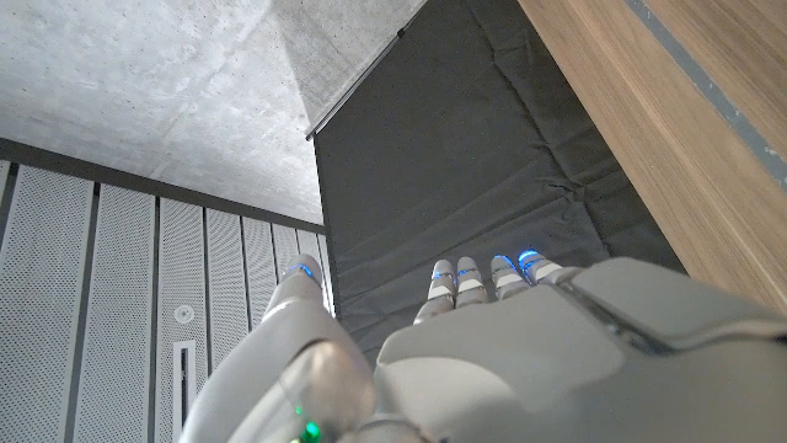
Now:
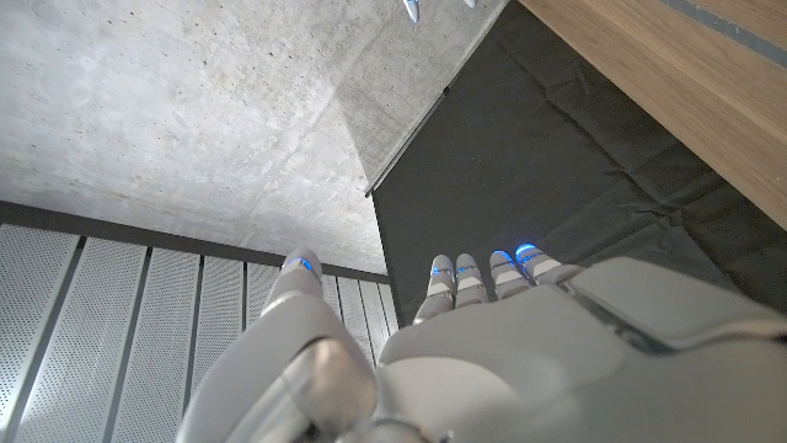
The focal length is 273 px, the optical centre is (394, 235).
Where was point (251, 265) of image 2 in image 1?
[165, 200]
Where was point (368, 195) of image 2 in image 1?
[309, 138]
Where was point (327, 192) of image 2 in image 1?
[261, 127]
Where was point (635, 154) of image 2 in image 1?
[559, 131]
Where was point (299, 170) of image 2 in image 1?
[225, 95]
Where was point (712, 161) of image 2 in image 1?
[613, 146]
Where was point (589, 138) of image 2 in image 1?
[525, 109]
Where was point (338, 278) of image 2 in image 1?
[273, 226]
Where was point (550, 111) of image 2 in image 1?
[495, 76]
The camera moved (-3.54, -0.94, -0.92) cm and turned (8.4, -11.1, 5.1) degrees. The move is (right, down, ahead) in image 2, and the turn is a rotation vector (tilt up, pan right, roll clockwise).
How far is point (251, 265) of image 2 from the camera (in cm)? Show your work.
Same point in image 1: (165, 200)
Lens distortion: small
Corrected for the turn = (165, 200) rotated by (-8.4, 11.1, -5.1) degrees = (244, 258)
Parallax in x = 244 - 251 = -7 px, too small to triangulate
Estimated depth ≈ 149.0 cm
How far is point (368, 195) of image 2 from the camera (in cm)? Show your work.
Same point in image 1: (309, 138)
Lens distortion: small, but non-square pixels can throw off triangulation
Estimated depth ≈ 142.2 cm
